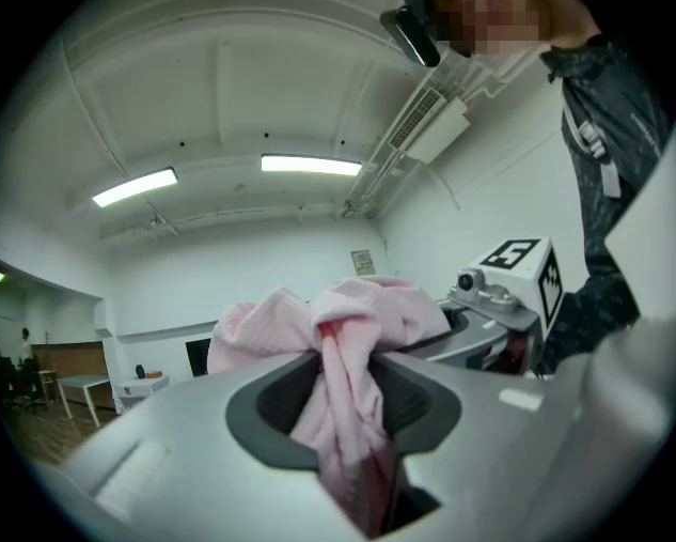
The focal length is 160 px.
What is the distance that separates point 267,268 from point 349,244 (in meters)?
1.593

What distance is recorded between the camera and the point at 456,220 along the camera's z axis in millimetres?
1937

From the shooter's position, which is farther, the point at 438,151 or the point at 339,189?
the point at 339,189

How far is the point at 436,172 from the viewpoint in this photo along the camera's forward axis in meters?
2.028

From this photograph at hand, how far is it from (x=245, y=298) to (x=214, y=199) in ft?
5.369

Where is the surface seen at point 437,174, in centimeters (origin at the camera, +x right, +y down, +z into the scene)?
(151.4, -147.6, 201.3)

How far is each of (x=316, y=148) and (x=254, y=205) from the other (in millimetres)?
1260

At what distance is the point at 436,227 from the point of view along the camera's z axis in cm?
225.5

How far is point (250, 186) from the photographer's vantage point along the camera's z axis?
211.9 centimetres

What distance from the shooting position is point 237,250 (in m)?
2.401

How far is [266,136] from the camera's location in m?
1.542

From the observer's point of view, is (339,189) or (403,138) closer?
(403,138)

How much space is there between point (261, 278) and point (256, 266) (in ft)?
0.687

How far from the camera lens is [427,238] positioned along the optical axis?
2432mm

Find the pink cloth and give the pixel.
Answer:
(341, 403)

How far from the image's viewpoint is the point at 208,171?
158.1cm

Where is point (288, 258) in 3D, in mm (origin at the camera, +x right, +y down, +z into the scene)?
(-832, -217, 2664)
